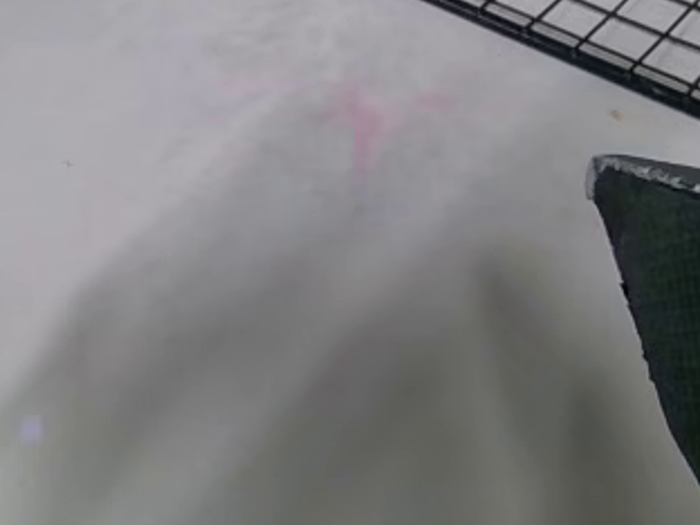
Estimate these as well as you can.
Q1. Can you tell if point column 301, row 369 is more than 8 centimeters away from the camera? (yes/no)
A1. Yes.

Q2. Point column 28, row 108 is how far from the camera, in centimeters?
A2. 19.9 centimeters from the camera.

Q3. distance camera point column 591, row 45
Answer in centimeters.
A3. About 19.3 centimeters.

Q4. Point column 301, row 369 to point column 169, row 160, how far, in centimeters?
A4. Looks like 5.8 centimeters.

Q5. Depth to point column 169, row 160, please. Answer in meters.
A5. I'd say 0.187 meters.

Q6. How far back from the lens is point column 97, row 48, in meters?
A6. Approximately 0.210 meters.

